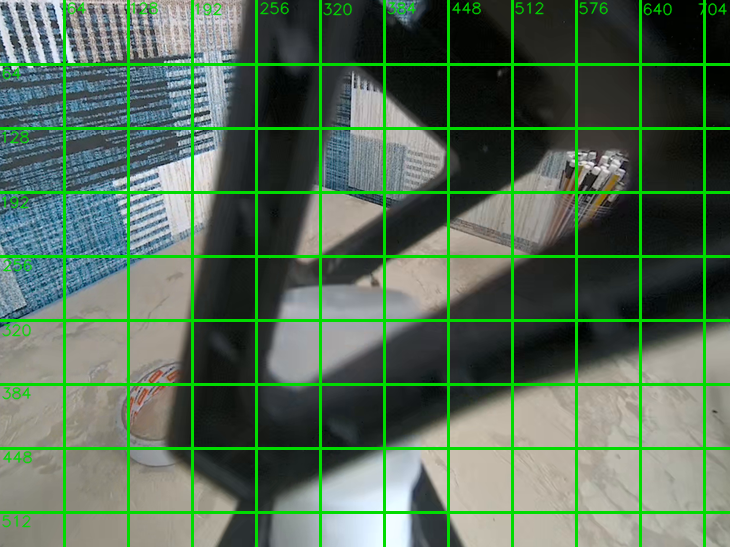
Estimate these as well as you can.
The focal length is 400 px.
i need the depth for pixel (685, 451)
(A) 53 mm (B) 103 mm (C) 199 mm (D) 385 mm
D
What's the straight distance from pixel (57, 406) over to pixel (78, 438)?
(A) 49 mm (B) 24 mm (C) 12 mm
A
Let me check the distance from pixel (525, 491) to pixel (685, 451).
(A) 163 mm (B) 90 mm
A
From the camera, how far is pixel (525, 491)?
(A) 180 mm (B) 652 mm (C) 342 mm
C
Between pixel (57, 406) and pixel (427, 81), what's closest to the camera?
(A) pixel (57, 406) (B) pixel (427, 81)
B
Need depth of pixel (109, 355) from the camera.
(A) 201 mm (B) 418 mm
B
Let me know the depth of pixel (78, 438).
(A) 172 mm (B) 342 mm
B
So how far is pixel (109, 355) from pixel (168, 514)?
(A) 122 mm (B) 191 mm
B
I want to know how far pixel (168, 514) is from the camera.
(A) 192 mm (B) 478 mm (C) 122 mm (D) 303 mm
D
